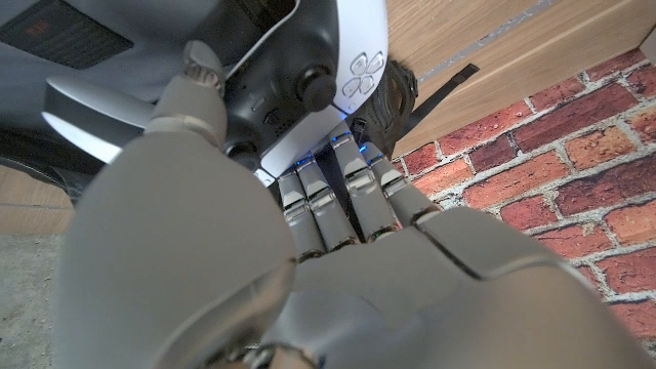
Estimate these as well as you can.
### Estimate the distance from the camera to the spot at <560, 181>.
46.9 centimetres

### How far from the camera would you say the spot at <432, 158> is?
61.9 centimetres

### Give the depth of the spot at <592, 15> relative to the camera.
33.2 centimetres

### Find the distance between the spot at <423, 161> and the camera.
63.1 centimetres

